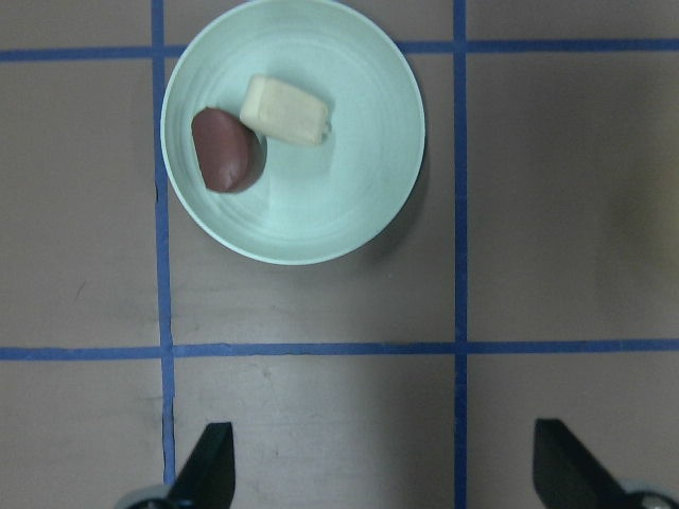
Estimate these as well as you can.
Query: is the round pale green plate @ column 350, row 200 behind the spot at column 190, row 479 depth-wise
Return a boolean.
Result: True
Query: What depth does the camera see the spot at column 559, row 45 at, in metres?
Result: Maybe 0.39m.
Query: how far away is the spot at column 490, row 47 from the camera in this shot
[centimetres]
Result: That's 39cm.
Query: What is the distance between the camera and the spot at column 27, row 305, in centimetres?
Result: Roughly 41cm.
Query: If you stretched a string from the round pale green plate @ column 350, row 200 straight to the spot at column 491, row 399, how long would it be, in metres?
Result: About 0.20m.
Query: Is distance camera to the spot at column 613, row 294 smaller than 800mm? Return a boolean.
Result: True
